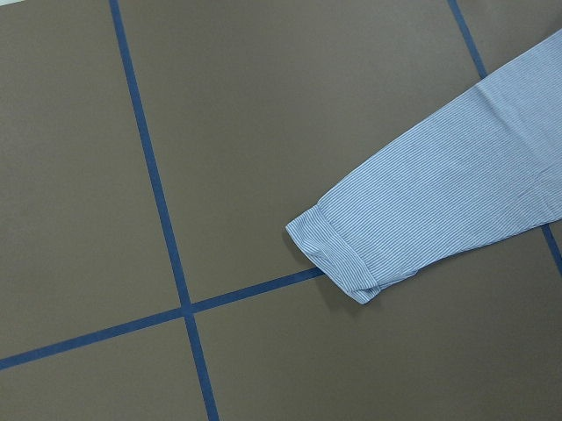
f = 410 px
The spot at pixel x=197, y=344 is at a depth of 41.1 centimetres.
A straight line from the spot at pixel x=394, y=114 to the spot at pixel x=264, y=138 would be 15.2 centimetres long.
From the lens, the spot at pixel x=224, y=332 is about 41.5 centimetres away.
The spot at pixel x=471, y=186 is at a depth of 45.7 centimetres.
Along the camera's viewing axis, the spot at pixel x=264, y=138 is 45.6 centimetres out.
